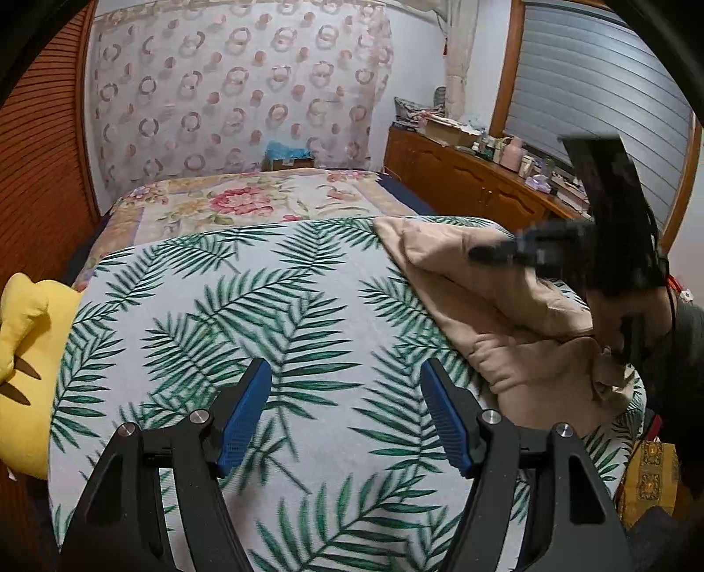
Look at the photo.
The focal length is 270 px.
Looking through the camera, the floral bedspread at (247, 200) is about 102.8 centimetres away.
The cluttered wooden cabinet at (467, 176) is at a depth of 149.5 centimetres.
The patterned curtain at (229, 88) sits 135.9 centimetres from the camera.
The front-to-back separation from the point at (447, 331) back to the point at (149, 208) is 63.2 centimetres.
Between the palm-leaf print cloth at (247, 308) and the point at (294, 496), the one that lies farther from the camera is the palm-leaf print cloth at (247, 308).
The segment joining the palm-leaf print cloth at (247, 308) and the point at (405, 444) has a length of 16.7 centimetres.
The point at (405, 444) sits 16.0 centimetres from the camera.
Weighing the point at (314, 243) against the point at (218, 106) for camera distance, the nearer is the point at (314, 243).
